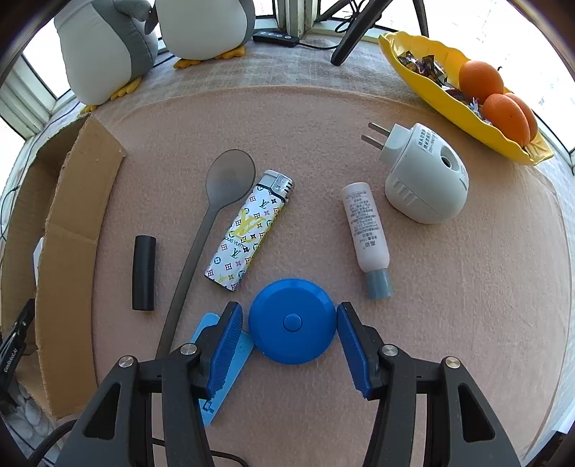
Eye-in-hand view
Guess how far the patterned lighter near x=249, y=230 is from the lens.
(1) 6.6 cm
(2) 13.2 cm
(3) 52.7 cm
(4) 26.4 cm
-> (2)
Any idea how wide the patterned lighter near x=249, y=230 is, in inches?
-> 0.9 in.
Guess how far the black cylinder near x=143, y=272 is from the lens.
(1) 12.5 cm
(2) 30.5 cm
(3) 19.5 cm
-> (1)
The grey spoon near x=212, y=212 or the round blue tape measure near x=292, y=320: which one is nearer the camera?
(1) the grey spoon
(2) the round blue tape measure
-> (2)
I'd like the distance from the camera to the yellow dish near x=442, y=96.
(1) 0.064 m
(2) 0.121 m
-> (2)
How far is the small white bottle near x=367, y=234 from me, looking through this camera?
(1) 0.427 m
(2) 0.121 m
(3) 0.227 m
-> (2)
